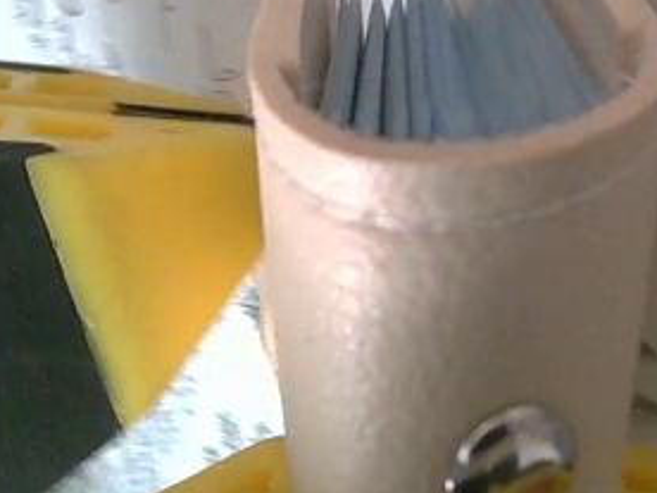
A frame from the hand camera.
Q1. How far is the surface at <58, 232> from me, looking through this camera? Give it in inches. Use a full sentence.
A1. The distance from the camera to the surface at <58, 232> is 4.3 inches.

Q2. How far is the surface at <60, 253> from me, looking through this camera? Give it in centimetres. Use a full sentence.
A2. Along the camera's viewing axis, the surface at <60, 253> is 11.0 centimetres out.

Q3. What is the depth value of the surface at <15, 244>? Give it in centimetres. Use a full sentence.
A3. Along the camera's viewing axis, the surface at <15, 244> is 10.8 centimetres out.

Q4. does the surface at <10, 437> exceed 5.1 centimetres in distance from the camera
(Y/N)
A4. Y.

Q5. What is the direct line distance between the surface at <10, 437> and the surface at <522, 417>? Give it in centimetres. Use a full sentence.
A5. Measured in 3D, the distance from the surface at <10, 437> to the surface at <522, 417> is 8.2 centimetres.

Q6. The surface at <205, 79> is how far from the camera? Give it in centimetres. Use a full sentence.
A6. Relative to the camera, the surface at <205, 79> sits at a depth of 18.1 centimetres.

